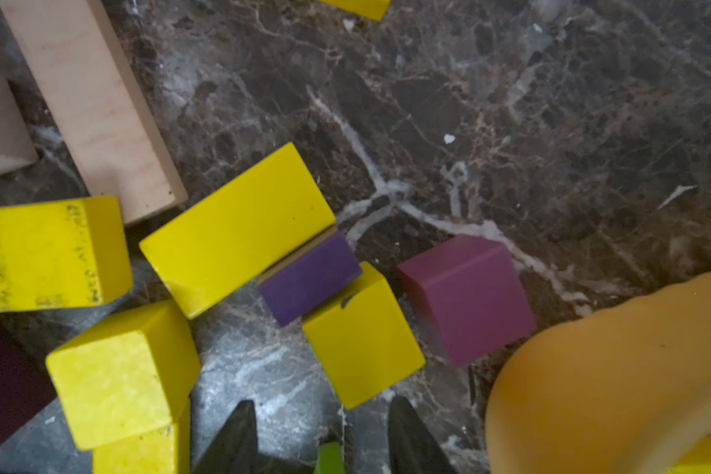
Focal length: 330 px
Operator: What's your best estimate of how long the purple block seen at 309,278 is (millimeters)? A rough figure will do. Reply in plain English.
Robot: Best guess, 30 mm.
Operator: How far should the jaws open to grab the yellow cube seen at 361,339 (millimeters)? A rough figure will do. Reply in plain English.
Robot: It measures about 29 mm.
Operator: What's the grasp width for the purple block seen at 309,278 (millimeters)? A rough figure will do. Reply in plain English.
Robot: Maybe 17 mm.
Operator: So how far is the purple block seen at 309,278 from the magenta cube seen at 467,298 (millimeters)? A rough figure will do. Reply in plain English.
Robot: My estimate is 50 mm.
